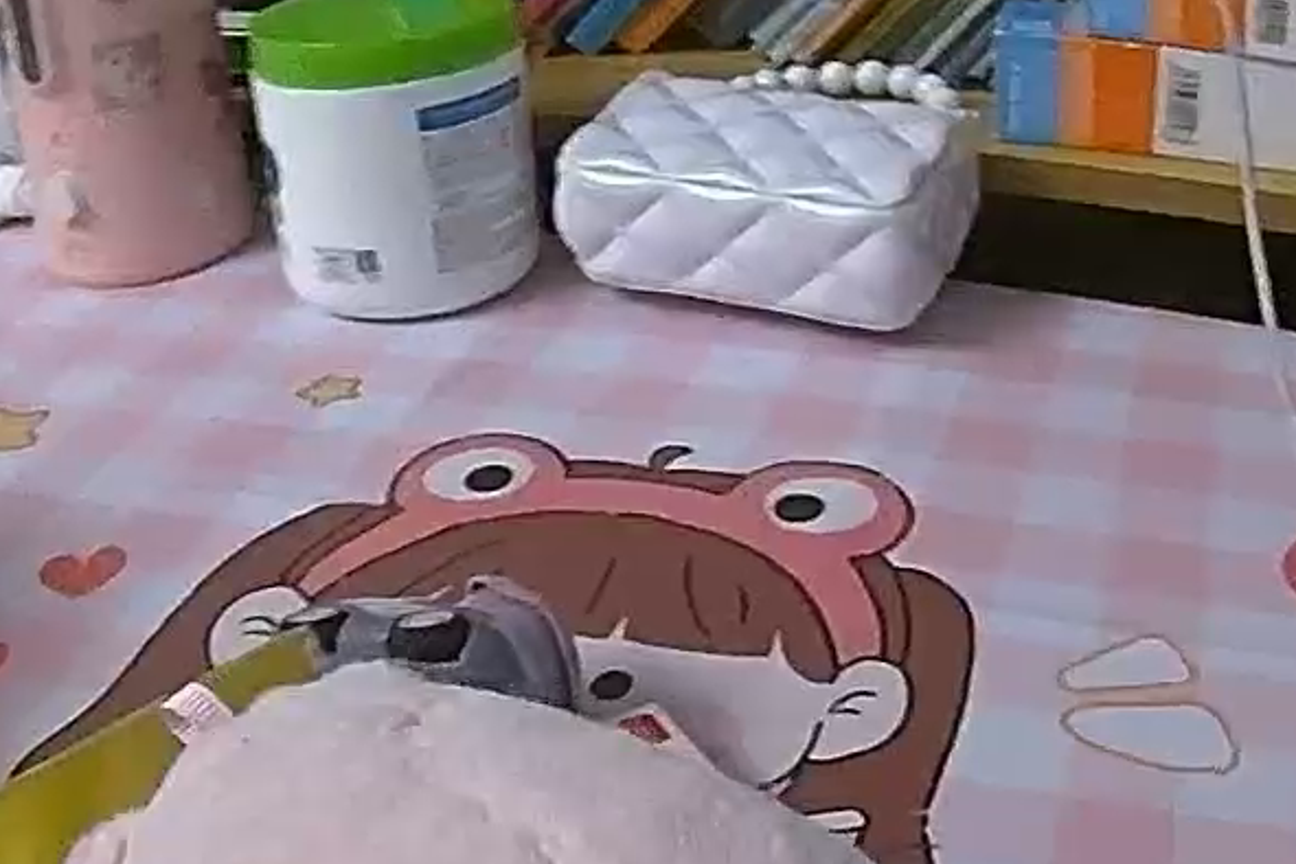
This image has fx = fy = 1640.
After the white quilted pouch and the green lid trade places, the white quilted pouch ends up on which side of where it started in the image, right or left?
left
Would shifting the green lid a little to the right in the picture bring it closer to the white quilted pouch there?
yes
